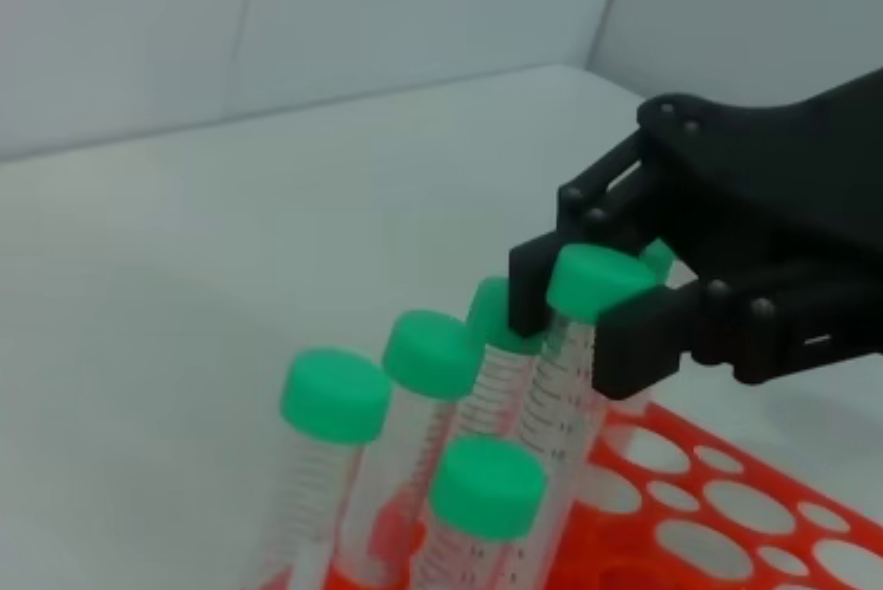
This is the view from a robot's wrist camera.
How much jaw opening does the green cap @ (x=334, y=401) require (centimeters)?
About 2.0 cm.
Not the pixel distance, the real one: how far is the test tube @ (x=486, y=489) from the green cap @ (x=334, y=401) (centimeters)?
About 3.6 cm.
